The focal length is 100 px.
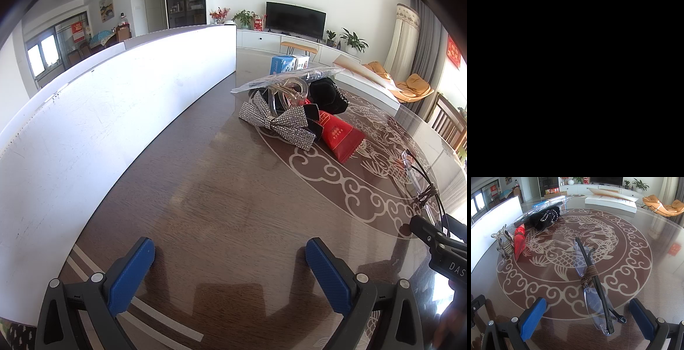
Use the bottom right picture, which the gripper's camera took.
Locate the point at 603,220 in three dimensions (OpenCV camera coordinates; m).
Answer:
(0.067, -0.117, 0.242)

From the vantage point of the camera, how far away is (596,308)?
0.11 metres

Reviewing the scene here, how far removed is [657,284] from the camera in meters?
0.11

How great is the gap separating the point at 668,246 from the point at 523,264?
33.4cm

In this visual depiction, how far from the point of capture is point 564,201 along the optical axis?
271 mm

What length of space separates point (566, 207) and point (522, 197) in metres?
4.41

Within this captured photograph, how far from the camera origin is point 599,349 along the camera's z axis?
0.242ft

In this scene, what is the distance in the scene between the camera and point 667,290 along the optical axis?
0.342 feet

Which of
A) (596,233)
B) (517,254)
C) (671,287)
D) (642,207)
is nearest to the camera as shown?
(671,287)

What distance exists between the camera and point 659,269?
0.430 ft

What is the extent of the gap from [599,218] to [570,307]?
0.768 ft

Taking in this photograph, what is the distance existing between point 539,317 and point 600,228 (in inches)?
8.12

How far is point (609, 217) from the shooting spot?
25.7 centimetres

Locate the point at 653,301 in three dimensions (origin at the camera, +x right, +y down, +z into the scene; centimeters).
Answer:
(10.4, 5.1, 9.9)

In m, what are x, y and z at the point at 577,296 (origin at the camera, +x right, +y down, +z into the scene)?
(0.000, 0.041, 0.118)

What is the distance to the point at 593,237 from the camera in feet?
0.62

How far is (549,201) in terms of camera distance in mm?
301

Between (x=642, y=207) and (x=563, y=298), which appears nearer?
(x=563, y=298)

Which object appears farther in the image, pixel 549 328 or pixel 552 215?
pixel 552 215

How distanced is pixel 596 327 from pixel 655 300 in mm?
90

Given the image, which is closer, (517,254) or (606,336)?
(606,336)

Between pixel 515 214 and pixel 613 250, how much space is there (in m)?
0.37

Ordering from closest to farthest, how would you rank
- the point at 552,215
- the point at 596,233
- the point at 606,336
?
the point at 606,336 → the point at 596,233 → the point at 552,215
